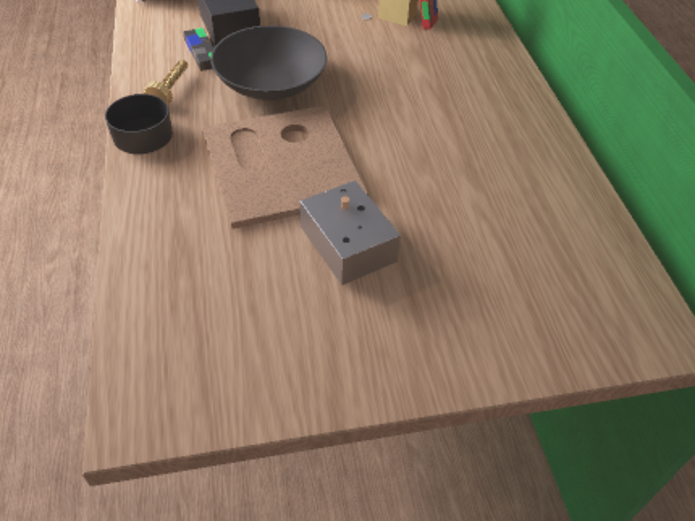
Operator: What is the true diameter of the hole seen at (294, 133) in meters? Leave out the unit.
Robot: 0.040
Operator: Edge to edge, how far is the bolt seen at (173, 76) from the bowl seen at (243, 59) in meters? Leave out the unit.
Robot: 0.047
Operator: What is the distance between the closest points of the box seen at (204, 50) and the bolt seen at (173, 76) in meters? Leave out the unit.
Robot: 0.019
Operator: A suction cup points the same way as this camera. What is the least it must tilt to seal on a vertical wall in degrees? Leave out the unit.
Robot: 50
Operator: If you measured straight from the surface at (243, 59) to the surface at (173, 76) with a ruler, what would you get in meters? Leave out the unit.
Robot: 0.116
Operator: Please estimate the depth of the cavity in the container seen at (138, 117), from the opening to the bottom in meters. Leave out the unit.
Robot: 0.037
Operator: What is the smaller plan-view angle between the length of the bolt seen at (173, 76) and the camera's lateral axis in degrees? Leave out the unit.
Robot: 73
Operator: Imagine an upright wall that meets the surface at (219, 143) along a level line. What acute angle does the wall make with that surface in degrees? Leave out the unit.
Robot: 89
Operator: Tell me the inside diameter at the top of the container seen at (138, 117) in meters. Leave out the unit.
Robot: 0.080
